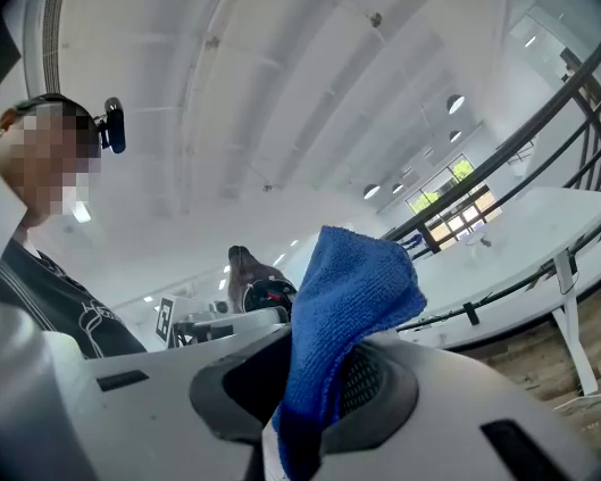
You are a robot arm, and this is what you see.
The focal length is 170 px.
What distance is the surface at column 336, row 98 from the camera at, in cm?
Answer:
317.0 cm.
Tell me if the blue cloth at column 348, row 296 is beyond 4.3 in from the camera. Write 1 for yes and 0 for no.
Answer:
0
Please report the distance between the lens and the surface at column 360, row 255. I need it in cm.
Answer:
9.6 cm.
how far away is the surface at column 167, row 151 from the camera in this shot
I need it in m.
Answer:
2.114 m.
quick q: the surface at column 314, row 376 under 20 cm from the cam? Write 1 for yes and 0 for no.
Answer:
1
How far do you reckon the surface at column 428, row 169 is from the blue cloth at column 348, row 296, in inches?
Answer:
308.8 in.
